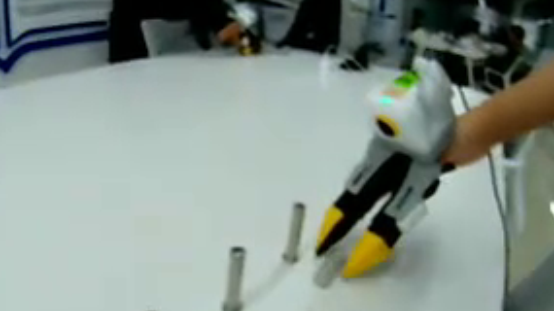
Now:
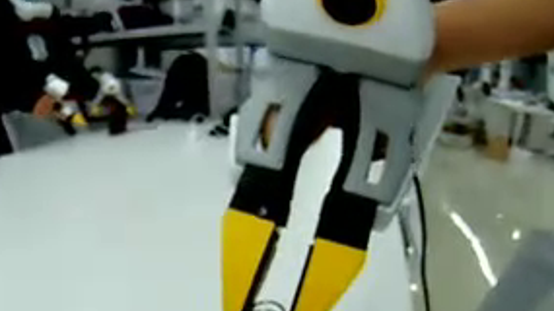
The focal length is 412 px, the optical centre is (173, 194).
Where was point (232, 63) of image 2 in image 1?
[363, 4]
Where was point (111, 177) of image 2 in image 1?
[248, 91]
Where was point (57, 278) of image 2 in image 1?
[205, 164]
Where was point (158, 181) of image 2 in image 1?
[292, 100]
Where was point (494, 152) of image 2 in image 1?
out of view
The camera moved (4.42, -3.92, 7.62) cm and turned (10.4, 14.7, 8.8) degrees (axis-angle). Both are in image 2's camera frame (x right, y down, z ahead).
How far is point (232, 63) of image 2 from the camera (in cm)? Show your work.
Match in image 1: (363, 4)
Lens distortion: too large to triangulate
Depth by eye ≈ 262.8 cm
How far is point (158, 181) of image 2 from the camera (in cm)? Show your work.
Match in image 1: (292, 100)
Lens distortion: too large to triangulate
Depth by eye ≈ 92.2 cm
